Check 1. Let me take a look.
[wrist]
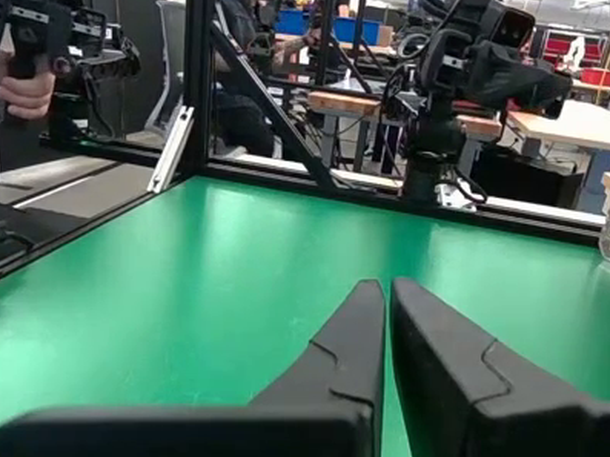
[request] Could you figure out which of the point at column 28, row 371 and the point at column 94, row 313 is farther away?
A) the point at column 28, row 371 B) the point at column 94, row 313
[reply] B
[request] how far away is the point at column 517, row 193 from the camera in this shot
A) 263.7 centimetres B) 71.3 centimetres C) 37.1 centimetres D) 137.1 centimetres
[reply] A
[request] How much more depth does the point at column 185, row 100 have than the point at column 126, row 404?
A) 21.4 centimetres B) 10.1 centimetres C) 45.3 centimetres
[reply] C
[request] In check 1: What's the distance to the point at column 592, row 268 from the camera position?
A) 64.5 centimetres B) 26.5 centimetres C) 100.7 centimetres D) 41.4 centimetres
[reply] A
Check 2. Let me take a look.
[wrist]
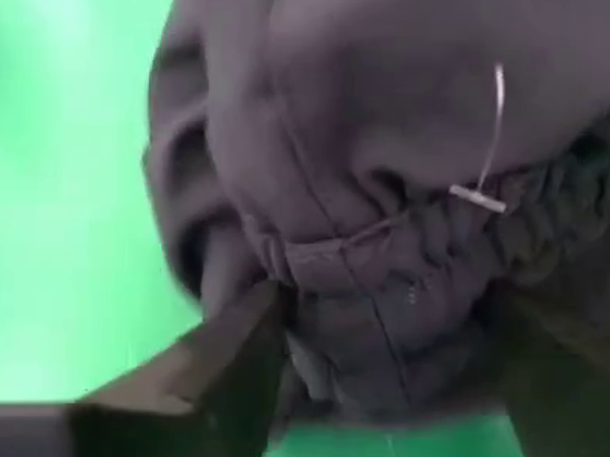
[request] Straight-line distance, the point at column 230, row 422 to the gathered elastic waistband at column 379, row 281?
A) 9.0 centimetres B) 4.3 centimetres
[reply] B
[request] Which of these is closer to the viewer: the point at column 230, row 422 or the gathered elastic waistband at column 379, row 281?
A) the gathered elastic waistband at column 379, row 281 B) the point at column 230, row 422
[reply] B
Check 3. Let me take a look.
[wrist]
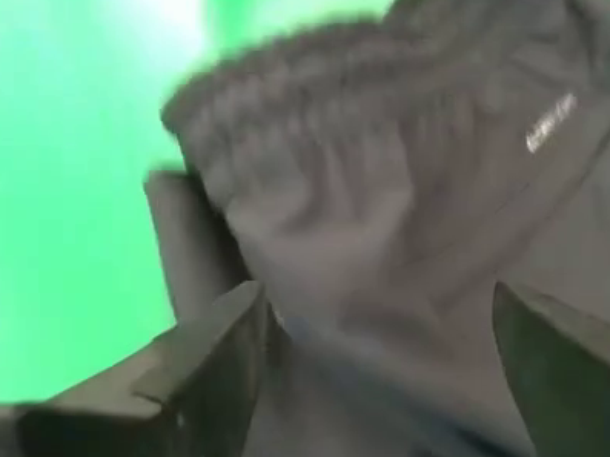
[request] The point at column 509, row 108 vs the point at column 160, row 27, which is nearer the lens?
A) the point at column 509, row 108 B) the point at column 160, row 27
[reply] A
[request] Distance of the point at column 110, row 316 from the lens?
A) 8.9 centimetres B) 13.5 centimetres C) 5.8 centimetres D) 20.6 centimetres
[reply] D
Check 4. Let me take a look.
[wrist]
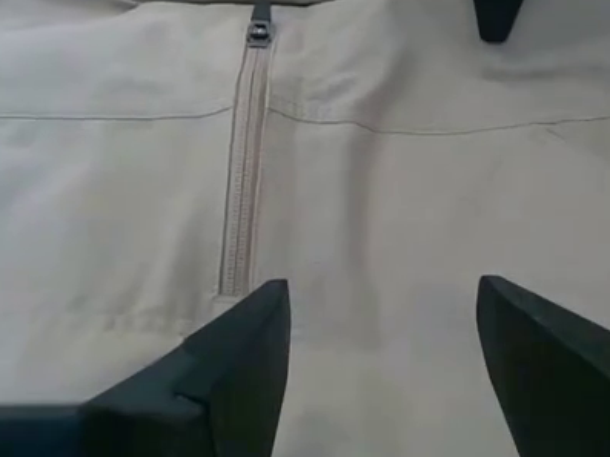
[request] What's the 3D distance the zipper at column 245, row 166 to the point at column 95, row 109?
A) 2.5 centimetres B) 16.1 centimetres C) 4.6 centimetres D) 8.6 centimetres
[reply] D
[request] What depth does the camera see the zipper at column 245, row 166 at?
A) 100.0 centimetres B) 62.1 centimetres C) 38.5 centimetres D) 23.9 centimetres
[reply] D
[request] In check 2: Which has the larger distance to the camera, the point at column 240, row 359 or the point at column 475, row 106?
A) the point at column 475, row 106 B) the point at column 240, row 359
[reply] A
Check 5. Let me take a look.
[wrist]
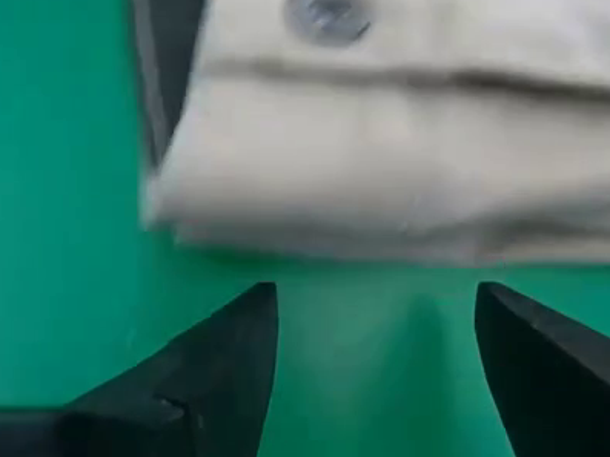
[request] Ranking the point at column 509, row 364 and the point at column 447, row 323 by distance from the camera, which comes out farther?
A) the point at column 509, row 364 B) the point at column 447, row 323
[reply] B
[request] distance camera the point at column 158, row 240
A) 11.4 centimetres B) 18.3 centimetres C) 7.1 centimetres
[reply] A
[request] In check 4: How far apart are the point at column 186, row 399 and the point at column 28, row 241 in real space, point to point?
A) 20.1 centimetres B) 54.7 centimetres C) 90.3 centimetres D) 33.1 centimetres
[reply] A
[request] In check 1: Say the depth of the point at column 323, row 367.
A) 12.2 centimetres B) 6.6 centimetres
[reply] B
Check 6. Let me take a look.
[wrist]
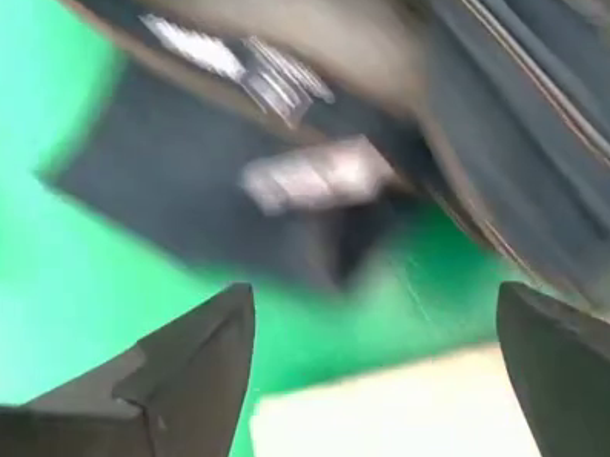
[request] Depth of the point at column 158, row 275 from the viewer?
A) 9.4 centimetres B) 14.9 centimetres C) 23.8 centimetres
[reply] C
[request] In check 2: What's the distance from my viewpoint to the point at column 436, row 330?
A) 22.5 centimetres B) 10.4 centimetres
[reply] B
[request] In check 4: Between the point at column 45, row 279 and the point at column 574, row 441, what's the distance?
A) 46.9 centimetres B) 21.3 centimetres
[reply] B
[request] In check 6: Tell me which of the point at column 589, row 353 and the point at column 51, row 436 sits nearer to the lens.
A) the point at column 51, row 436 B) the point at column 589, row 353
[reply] A
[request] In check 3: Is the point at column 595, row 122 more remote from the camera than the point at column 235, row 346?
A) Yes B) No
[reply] A
